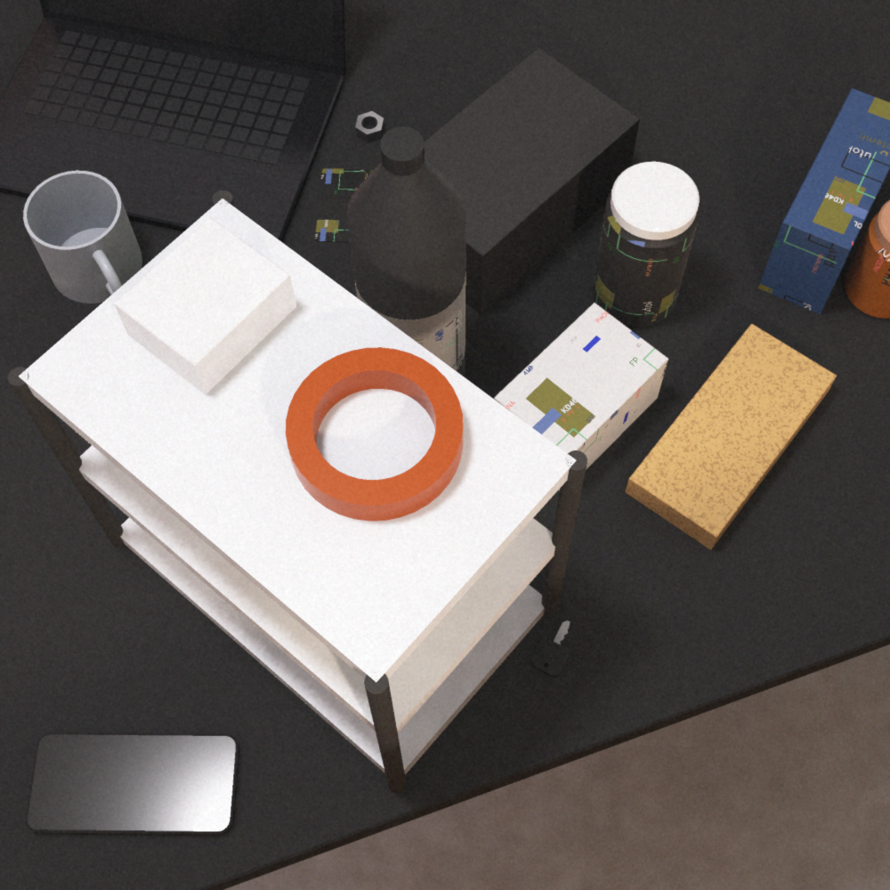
**Question:** Is the spot at [247, 595] less than 1200 mm away from where the picture was taken? True or false?
**Answer:** True.

**Question:** In three-dimensional space, how far apart are the spot at [505, 618] and the nut @ [369, 121] (millimetres)?
**Answer:** 534 mm.

**Question:** 2000 mm — is the bottle @ [412, 246] closer than that to the camera? True or false?
**Answer:** True.

**Question:** Tell me how far into the scene the spot at [505, 618] sits, measured from the camera. Measure in millimetres.
**Answer:** 1040 mm.

**Question:** Between the box @ [587, 384] and the spot at [622, 315], what's the distance (millimetres)?
**Answer:** 117 mm.

